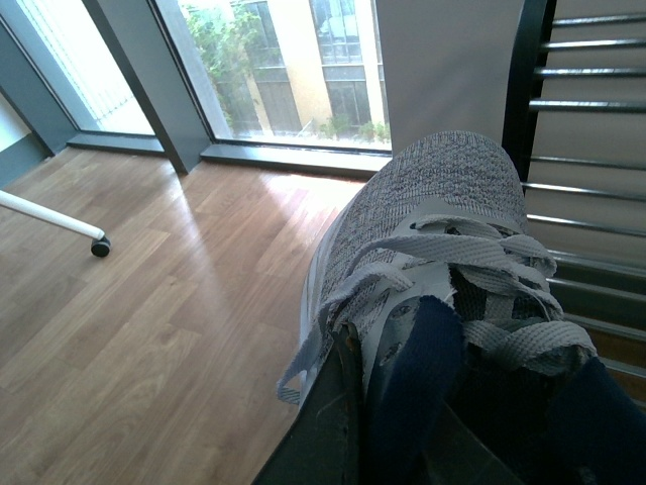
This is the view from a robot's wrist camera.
Give me the depth of the spot at pixel 111,275. -> 1.041 m
The spot at pixel 111,275 is how far from the spot at pixel 88,210? -> 0.419 m
Of the spot at pixel 344,333 and the spot at pixel 88,210, which one is farther from the camera? -> the spot at pixel 88,210
Distance, the spot at pixel 40,307 to the spot at pixel 206,105? -> 0.775 m
Quick check: how far is the spot at pixel 85,240 from the spot at pixel 344,333? -> 1.324 m
Say the depth of the spot at pixel 85,240. -> 1.197 m
I want the depth gap: how far behind the spot at pixel 379,442 is the spot at pixel 40,307? -> 0.944 m
Find the depth of the spot at pixel 206,105. -> 1.333 m
